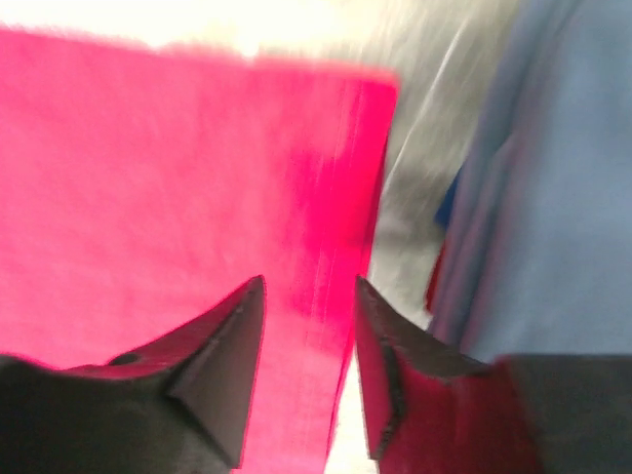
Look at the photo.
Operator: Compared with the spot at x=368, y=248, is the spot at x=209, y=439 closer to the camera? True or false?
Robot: True
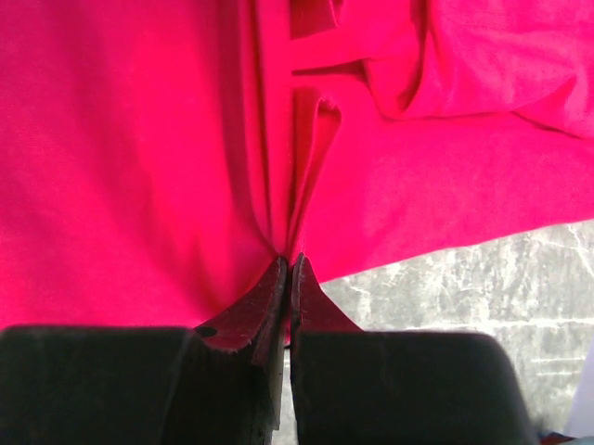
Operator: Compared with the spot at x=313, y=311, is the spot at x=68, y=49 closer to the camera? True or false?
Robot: False
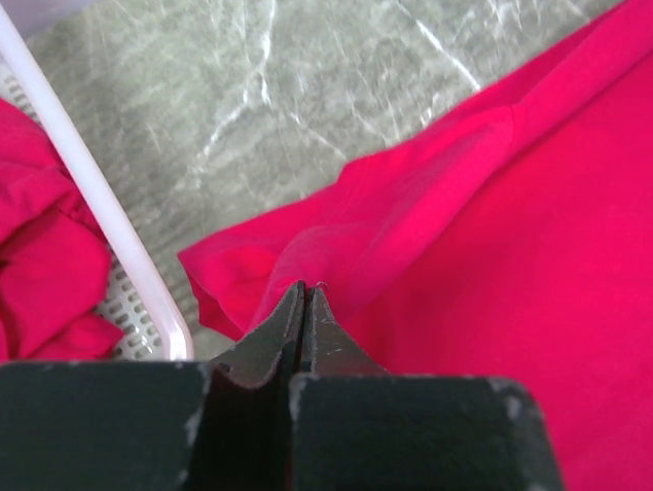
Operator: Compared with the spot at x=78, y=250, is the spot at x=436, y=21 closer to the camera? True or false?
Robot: False
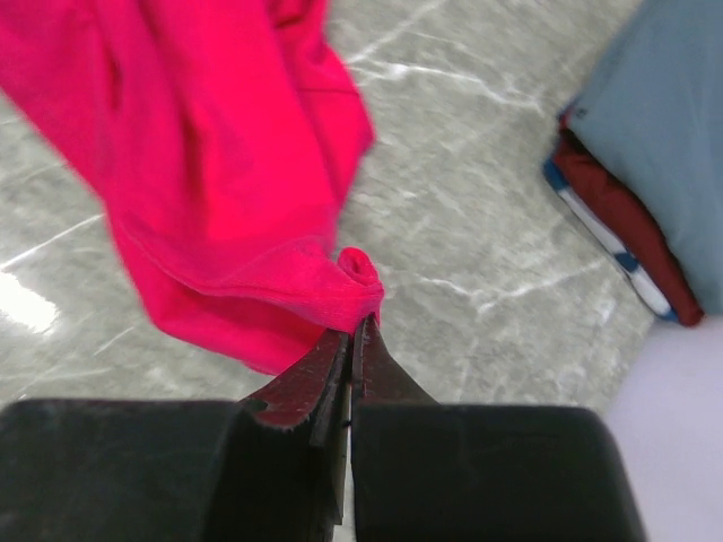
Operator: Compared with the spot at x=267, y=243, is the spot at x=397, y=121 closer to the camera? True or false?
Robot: False
